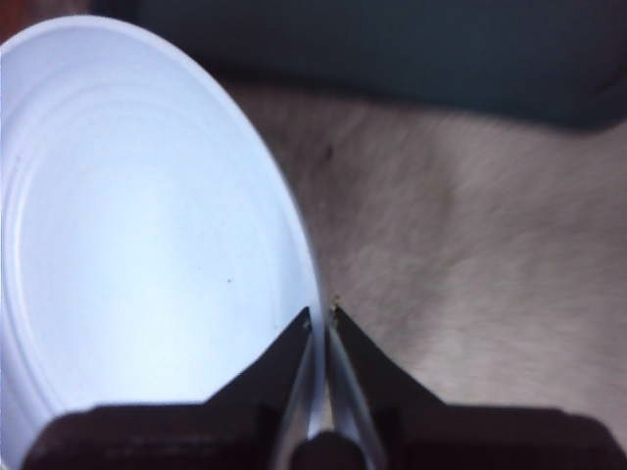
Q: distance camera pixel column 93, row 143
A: 17.1 centimetres
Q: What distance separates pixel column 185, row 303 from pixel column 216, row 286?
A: 1.6 centimetres
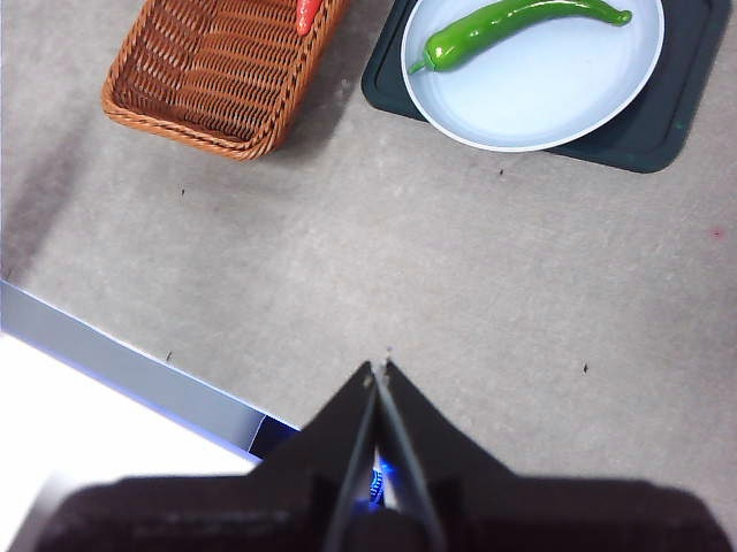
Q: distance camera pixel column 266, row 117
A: 42.5 centimetres
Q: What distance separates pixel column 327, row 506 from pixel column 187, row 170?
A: 49.9 centimetres
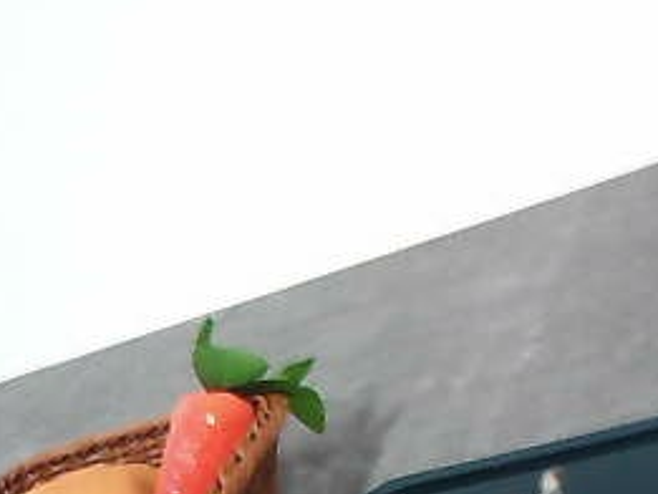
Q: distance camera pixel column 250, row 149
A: 85.2 centimetres
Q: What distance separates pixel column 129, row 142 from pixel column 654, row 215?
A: 40.1 centimetres
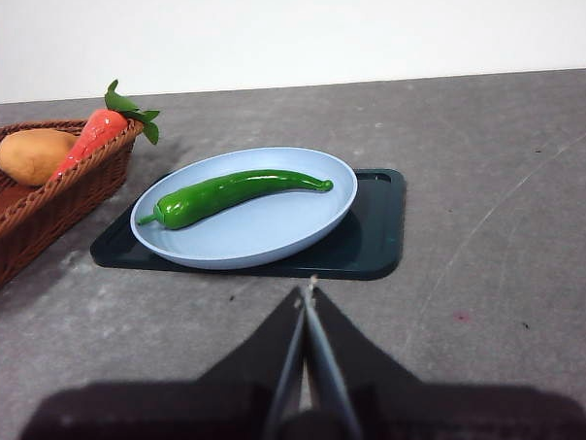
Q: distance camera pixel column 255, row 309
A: 31.0 centimetres
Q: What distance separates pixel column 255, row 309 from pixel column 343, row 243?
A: 9.1 centimetres
